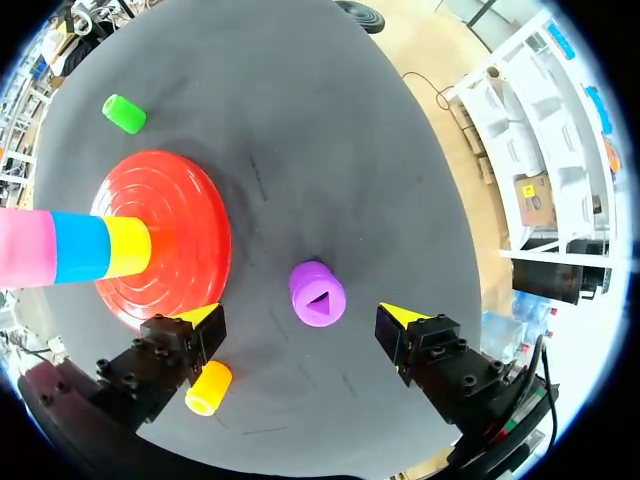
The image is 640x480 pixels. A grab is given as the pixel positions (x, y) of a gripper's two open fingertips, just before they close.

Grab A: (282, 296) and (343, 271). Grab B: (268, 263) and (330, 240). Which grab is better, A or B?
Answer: A

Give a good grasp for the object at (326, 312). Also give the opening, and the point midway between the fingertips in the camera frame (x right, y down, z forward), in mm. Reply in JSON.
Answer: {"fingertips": [[279, 298], [349, 275]], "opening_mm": 52, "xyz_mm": [5, 38, 144]}

